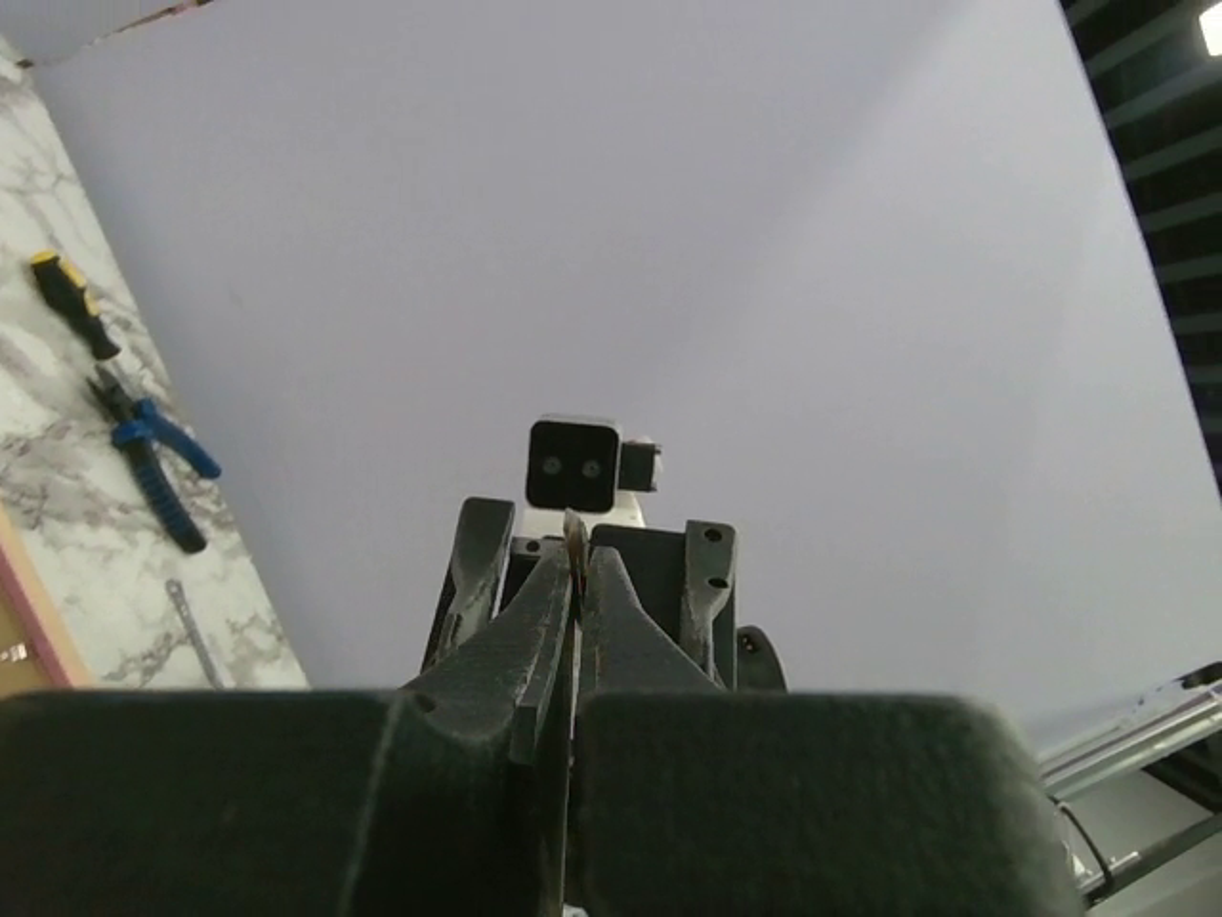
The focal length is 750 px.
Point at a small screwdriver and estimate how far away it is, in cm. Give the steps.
Position in the image: (62, 285)
Endpoints: (44, 252), (99, 359)
Span in pixels = sqrt((99 - 44)^2 + (359 - 252)^2) = 120 px
Actual span: about 8.2 cm
Distance from the camera = focal length * actual span / span in pixels = 750 * 8.2 / 120 = 51.2 cm
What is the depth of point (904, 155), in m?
0.769
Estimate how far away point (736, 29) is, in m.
0.741
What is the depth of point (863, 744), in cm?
3.3
